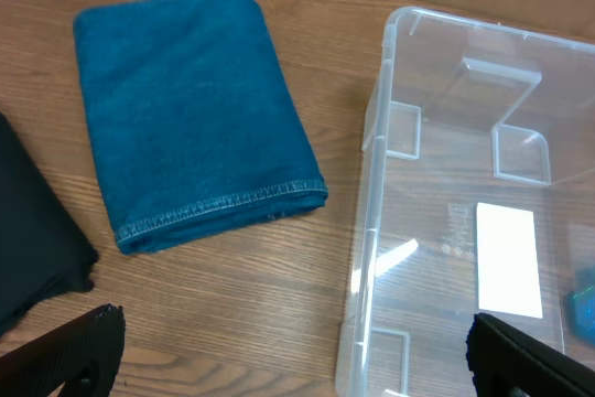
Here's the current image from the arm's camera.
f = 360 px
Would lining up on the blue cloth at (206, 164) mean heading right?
No.
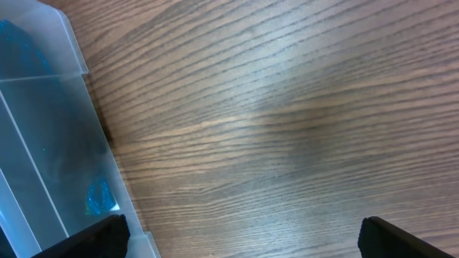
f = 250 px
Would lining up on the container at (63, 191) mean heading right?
No.
